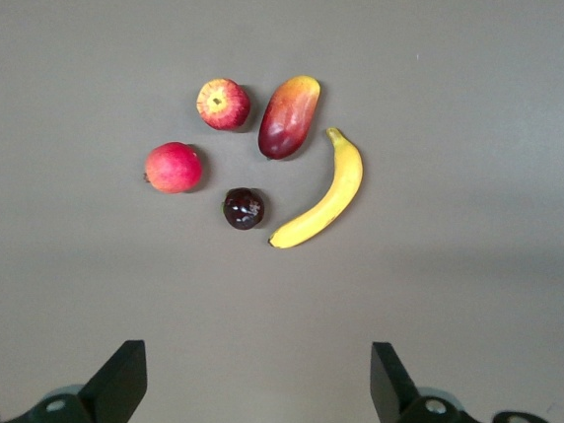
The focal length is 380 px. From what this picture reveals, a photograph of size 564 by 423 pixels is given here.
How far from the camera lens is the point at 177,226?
61.8 cm

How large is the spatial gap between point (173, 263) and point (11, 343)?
1.253 feet

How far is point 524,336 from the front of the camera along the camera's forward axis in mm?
532

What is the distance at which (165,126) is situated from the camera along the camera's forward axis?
602 mm

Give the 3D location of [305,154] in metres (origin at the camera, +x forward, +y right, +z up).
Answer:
(0.564, 0.034, 0.084)

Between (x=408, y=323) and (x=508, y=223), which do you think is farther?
(x=408, y=323)

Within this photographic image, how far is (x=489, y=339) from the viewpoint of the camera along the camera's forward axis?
54.1cm

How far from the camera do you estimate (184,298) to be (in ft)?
2.07

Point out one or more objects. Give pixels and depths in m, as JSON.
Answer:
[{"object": "banana", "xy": [331, 193], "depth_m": 0.527}]

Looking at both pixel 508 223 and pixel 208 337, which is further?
pixel 208 337

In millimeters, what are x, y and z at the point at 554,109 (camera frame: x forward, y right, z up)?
(492, 353, 131)

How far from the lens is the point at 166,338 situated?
648 mm

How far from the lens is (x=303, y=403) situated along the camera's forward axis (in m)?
0.61

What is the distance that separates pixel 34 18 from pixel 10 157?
235 millimetres

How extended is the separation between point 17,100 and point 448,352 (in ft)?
2.64

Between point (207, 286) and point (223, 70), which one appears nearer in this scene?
point (223, 70)

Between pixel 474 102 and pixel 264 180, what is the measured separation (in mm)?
309

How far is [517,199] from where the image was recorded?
1.684 ft
